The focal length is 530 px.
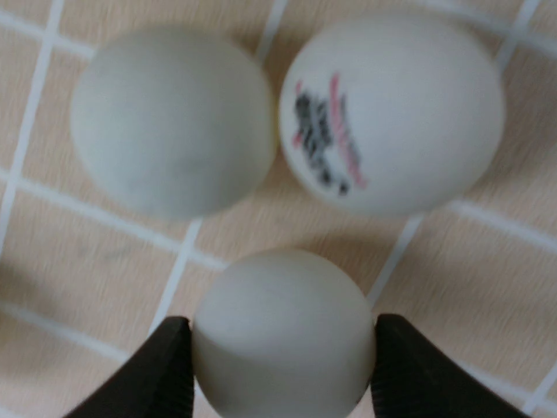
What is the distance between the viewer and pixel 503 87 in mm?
115

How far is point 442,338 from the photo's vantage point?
0.133 m

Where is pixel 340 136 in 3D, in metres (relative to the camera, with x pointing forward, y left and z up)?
(0.084, -0.010, 0.012)

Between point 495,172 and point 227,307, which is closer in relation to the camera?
point 227,307

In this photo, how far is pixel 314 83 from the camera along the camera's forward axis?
0.283 ft

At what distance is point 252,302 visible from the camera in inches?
3.84

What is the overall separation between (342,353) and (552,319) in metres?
0.062

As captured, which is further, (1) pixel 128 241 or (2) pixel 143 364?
(1) pixel 128 241

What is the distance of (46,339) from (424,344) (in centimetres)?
10.8

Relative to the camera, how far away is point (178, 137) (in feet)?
0.289

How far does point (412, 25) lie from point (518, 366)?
92 mm

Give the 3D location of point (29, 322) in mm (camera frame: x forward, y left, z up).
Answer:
(148, 71, -32)

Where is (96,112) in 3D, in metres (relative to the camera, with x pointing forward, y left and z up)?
(0.090, 0.031, 0.016)

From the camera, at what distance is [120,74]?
0.089 m

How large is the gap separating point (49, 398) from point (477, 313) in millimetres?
124

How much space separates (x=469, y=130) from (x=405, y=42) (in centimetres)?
1.7

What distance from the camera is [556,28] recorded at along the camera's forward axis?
11.1 centimetres

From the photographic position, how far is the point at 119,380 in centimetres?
8.7

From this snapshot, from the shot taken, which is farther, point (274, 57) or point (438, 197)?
point (274, 57)

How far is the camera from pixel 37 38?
12.5cm
